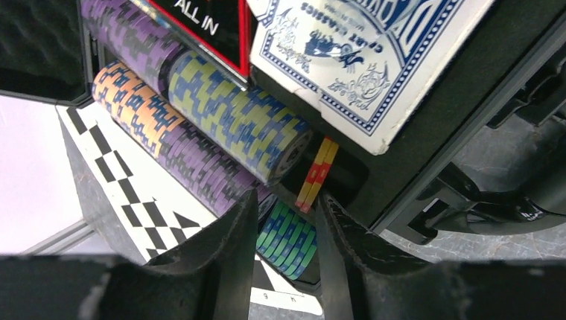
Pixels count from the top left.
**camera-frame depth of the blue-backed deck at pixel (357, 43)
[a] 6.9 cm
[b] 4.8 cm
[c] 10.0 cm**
[c] 10.0 cm

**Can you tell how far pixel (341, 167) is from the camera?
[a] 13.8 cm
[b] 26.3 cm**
[a] 13.8 cm

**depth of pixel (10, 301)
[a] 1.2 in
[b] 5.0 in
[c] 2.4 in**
[a] 1.2 in

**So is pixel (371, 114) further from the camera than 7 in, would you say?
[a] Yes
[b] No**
[b] No

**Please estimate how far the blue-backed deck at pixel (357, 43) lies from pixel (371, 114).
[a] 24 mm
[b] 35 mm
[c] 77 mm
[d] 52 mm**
[a] 24 mm

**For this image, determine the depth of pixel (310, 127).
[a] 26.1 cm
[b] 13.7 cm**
[b] 13.7 cm

